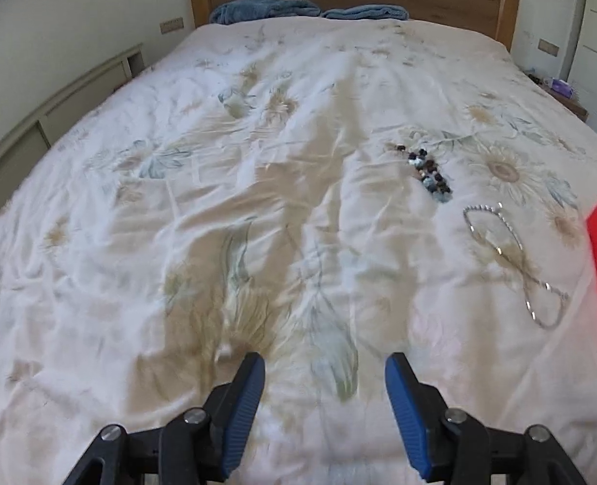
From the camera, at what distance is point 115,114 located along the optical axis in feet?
2.13

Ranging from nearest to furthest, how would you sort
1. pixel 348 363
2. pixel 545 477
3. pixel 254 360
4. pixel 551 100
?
pixel 545 477, pixel 254 360, pixel 348 363, pixel 551 100

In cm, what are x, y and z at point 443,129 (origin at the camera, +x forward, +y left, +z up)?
(39.4, -21.5, 18.0)

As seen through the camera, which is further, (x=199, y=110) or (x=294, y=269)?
(x=199, y=110)

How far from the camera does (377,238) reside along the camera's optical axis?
0.27 meters

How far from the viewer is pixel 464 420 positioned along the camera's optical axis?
6.3cm

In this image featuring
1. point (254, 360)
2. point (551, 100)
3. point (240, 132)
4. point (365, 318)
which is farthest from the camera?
point (551, 100)

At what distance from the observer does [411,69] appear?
62.8cm

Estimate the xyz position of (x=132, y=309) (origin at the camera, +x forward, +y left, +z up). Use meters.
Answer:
(0.211, 0.136, -0.050)

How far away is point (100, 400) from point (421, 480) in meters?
0.23

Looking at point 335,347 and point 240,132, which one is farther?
point 240,132

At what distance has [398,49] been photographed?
2.593ft

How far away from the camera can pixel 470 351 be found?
18.4 centimetres

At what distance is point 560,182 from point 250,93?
0.56 metres

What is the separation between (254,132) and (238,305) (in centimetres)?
27.7

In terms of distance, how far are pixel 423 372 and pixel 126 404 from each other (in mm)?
210

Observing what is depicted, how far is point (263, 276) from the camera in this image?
9.58 inches

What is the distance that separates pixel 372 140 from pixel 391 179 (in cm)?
9.0

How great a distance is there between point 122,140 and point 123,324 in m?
0.46

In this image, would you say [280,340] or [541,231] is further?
[541,231]

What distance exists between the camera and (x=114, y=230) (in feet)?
0.91

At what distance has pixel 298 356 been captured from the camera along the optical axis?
19.9cm

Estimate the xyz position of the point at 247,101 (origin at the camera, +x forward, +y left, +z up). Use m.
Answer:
(0.495, 0.097, 0.258)
